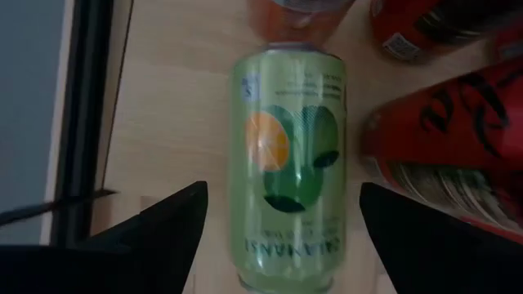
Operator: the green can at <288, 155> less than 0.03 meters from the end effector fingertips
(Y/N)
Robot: Y
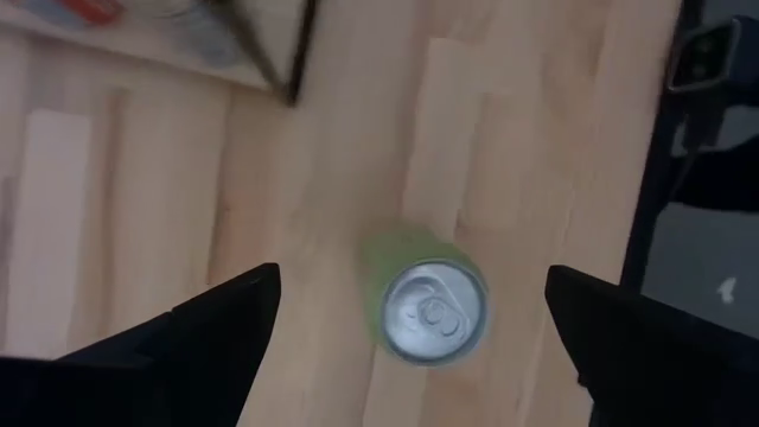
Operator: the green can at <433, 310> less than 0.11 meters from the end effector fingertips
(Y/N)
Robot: Y
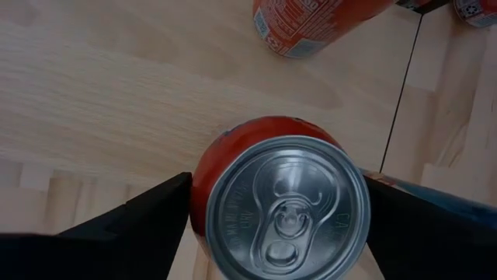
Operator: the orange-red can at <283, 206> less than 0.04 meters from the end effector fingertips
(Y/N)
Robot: Y
